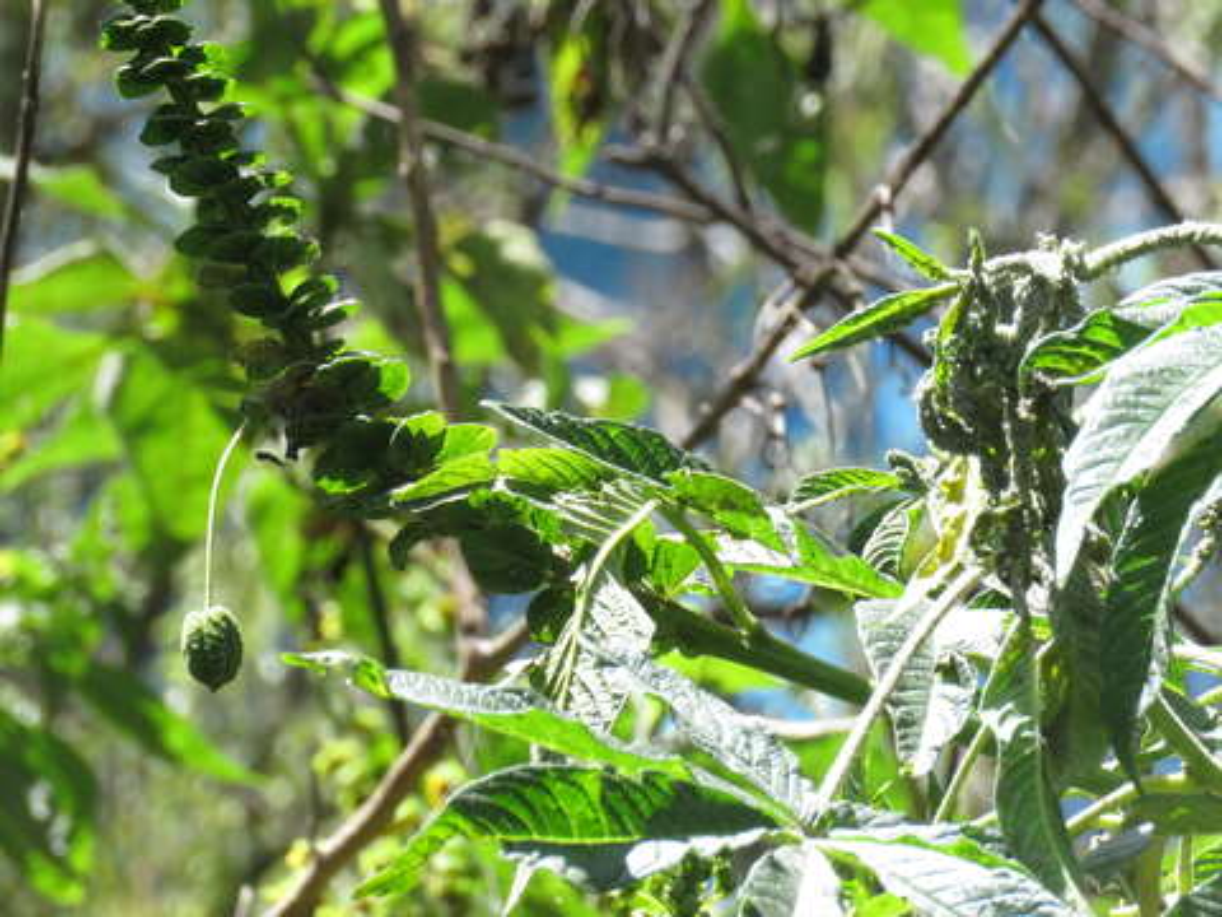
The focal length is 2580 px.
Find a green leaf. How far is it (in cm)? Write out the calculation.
Pixel: (571, 816)
Endpoints: (357, 892), (765, 816)
Span in pixels = √((765 − 357)² + (892 − 816)²) = 415 px
Actual span ≈ 7.6 cm
Depth = focal length × actual span / span in pixels = 2580 × 7.6 / 415 = 47.2 cm
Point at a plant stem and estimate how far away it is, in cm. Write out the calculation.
Pixel: (889, 686)
Endpoints: (813, 818), (973, 566)
Span in pixels = √((973 − 813)² + (818 − 566)²) = 299 px
Actual span ≈ 5.7 cm
Depth = focal length × actual span / span in pixels = 2580 × 5.7 / 299 = 49.2 cm
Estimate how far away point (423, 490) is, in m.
0.543
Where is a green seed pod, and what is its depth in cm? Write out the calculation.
Pixel: (212, 645)
Endpoints: (210, 610), (215, 689)
Span in pixels = √((215 − 210)² + (689 − 610)²) = 79 px
Actual span ≈ 1.7 cm
Depth = focal length × actual span / span in pixels = 2580 × 1.7 / 79 = 55.5 cm
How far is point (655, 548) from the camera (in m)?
0.557
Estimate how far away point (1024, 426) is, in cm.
50.9
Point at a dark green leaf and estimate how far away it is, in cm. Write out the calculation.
Pixel: (877, 319)
Endpoints: (790, 357), (958, 286)
Span in pixels = √((958 − 790)² + (357 − 286)²) = 182 px
Actual span ≈ 3.8 cm
Depth = focal length × actual span / span in pixels = 2580 × 3.8 / 182 = 53.9 cm
